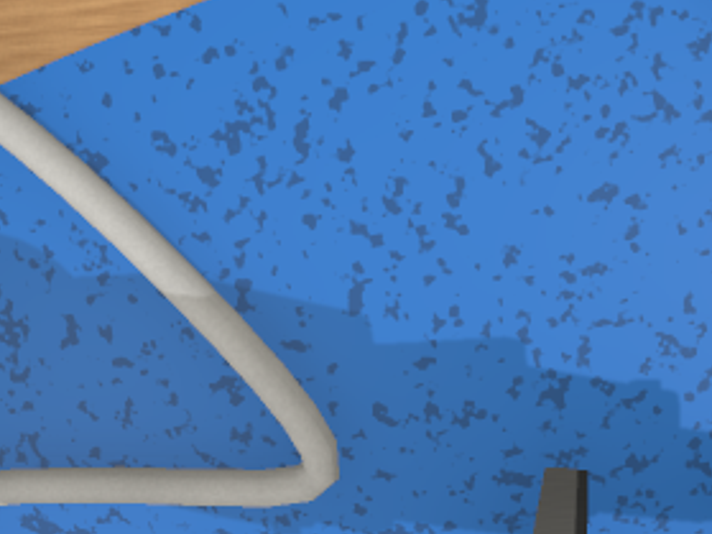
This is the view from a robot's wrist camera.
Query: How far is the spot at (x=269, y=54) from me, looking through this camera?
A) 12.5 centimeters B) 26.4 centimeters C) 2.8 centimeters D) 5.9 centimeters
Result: A
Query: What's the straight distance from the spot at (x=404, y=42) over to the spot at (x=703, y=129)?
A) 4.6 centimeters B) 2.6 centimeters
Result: A
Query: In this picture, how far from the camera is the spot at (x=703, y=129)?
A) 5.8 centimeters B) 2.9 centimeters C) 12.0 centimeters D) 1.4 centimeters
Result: C
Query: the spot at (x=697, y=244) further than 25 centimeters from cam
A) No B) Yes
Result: A
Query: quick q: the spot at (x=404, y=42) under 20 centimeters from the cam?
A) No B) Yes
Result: B
